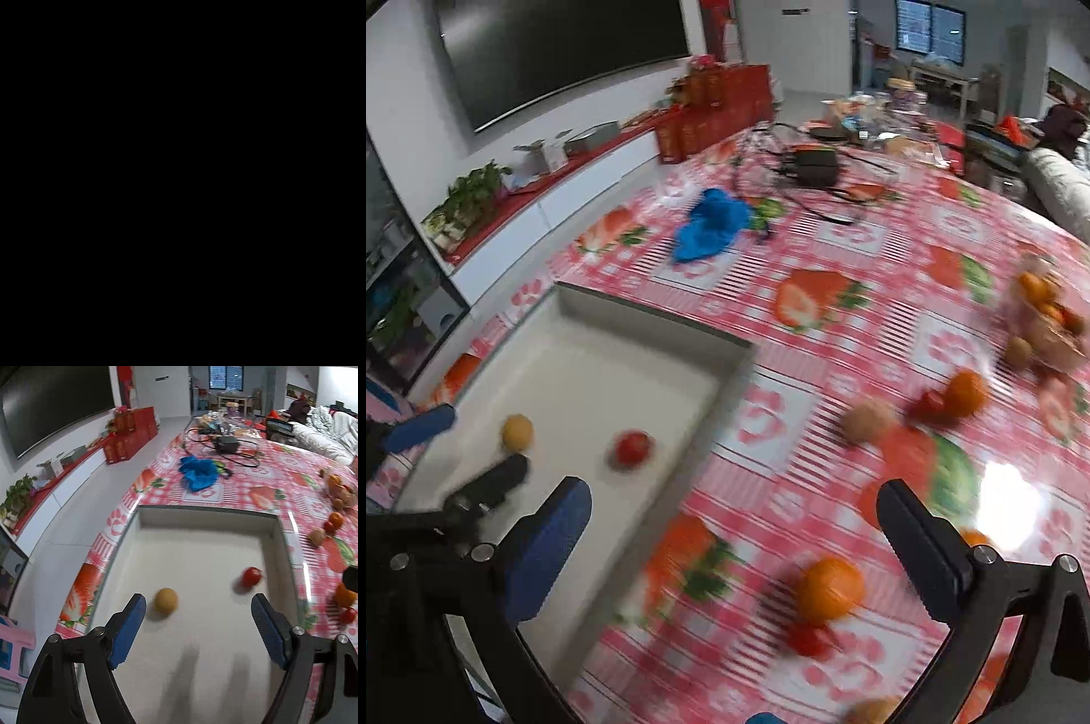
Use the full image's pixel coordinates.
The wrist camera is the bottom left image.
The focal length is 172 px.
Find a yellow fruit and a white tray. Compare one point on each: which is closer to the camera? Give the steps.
Yellow fruit: at (166, 600), depth ≈ 16.2 cm
White tray: at (275, 540), depth ≈ 22.2 cm
Comparison: 16.2 < 22.2
Closer to the camera: yellow fruit
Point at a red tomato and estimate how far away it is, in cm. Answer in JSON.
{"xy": [251, 576], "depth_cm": 18.2}
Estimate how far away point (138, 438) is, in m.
1.859
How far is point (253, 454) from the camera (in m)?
0.447
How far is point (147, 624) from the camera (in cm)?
16.8
